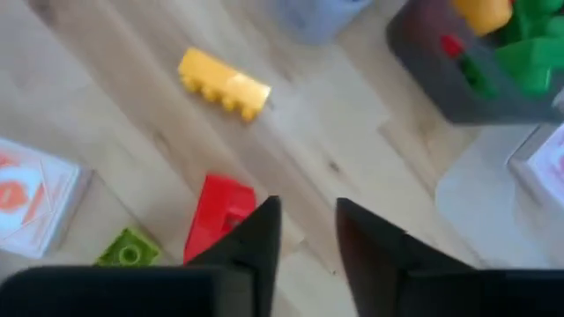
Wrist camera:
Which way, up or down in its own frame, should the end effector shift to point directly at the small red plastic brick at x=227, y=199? down
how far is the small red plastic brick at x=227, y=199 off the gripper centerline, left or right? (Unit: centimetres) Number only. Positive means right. -4.9
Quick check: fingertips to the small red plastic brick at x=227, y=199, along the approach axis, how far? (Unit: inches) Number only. 3.2
